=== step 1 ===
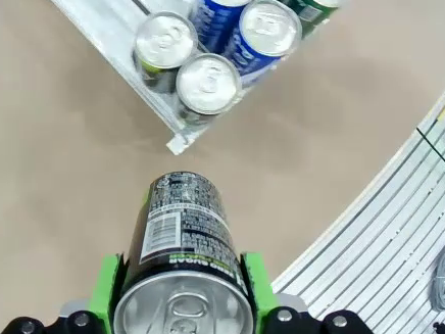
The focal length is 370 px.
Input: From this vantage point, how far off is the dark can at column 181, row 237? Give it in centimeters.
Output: 13.2 cm
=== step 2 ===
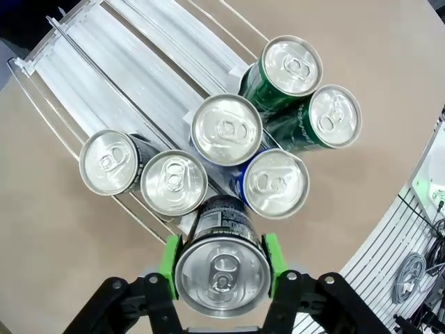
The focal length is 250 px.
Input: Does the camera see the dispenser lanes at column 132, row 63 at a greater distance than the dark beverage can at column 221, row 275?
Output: yes
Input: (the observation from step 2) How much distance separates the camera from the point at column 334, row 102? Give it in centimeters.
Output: 18.5 cm
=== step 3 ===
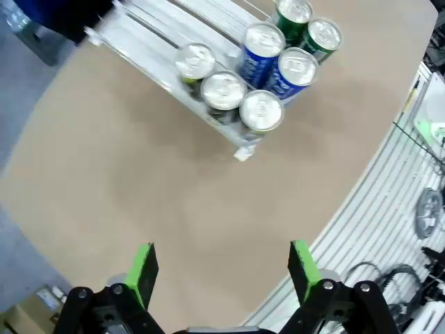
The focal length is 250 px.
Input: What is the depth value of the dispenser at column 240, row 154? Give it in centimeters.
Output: 41.4 cm
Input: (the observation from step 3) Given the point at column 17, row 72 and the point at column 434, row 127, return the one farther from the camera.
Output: the point at column 17, row 72
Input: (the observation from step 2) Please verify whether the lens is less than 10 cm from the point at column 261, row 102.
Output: no
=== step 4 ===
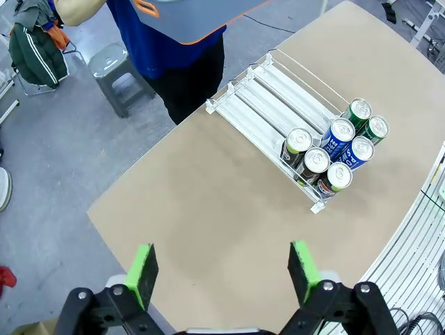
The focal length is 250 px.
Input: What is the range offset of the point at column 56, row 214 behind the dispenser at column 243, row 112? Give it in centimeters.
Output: 90.6 cm
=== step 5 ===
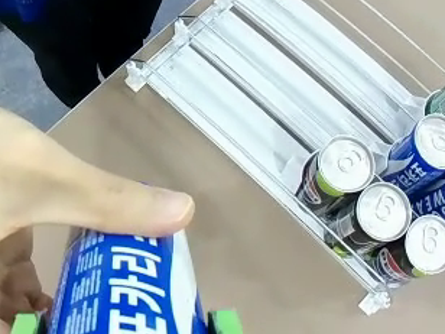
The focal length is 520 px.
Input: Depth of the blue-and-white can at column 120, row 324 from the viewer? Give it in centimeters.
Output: 12.0 cm
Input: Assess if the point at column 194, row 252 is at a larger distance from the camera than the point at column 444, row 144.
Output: yes
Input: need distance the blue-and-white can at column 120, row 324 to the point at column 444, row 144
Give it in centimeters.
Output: 39.8 cm
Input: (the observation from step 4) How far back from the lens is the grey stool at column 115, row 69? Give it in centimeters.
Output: 132.8 cm
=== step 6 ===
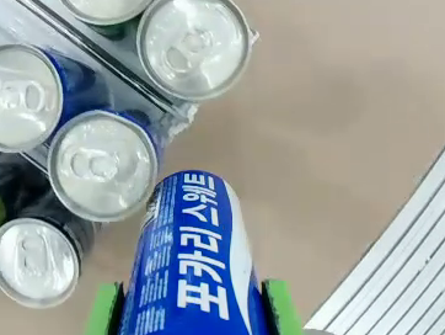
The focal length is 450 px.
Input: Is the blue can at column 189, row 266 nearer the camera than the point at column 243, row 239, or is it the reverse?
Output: the blue can at column 189, row 266
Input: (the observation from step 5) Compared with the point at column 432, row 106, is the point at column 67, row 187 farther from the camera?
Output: no
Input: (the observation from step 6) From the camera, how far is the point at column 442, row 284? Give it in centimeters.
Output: 55.3 cm
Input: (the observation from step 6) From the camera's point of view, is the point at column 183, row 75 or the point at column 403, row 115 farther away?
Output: the point at column 403, row 115
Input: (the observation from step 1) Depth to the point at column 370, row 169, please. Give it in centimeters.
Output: 45.7 cm
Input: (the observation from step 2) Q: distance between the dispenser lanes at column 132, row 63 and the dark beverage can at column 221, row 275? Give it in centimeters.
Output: 28.8 cm
